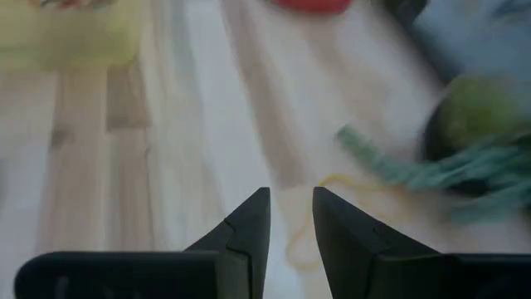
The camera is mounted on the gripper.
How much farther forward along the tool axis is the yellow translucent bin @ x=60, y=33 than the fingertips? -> Roughly 162 millimeters ahead of the tips.
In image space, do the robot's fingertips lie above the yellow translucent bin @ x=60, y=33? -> No.
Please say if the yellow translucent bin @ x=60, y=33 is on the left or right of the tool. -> My answer: left.
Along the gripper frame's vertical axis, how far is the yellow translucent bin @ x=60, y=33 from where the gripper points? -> You need 70 millimeters up.
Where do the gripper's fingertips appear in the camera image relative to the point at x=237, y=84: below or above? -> The gripper's fingertips appear below the point at x=237, y=84 in the camera image.
